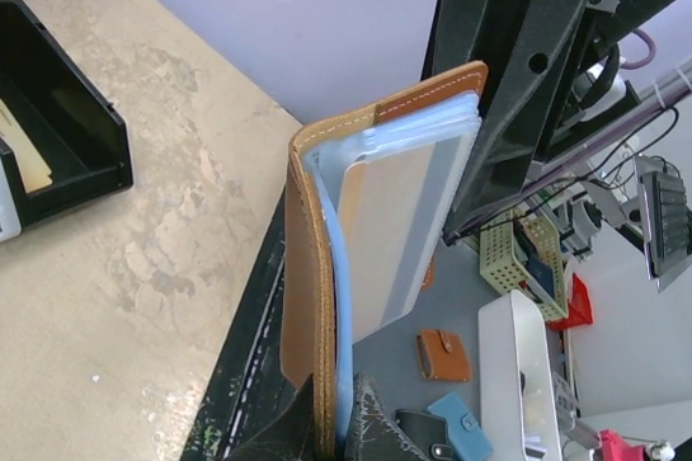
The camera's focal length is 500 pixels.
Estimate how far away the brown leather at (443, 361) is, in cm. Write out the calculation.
True size ≈ 8.1 cm
Endpoints: (443, 330), (443, 380)
Size in pixels = 380 - 330 = 50 px
Depth = focal length * true size / size in pixels = 500 * 8.1 / 50 = 81.0 cm
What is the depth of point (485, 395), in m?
0.802
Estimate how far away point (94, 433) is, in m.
0.410
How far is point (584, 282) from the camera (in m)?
3.362
